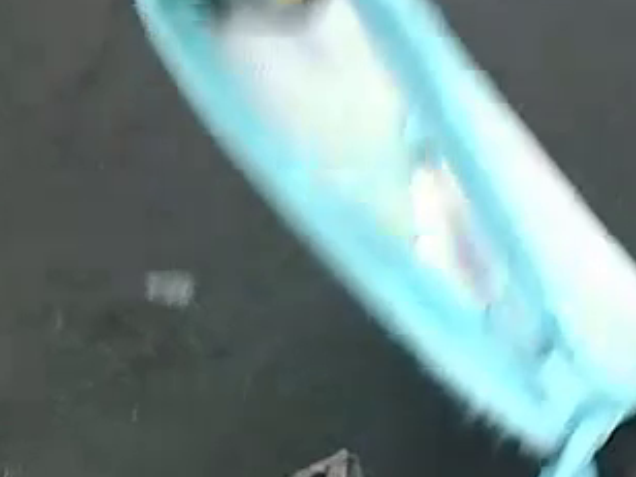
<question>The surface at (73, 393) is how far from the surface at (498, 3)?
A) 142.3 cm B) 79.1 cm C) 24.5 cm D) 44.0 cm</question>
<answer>C</answer>
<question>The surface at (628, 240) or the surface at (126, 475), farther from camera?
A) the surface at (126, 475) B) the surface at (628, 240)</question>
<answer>B</answer>
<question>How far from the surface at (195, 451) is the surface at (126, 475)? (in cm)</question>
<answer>2.1 cm</answer>
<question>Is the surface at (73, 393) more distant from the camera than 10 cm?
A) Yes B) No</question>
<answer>A</answer>
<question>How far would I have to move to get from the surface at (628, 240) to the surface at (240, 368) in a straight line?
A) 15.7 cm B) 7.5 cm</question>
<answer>A</answer>
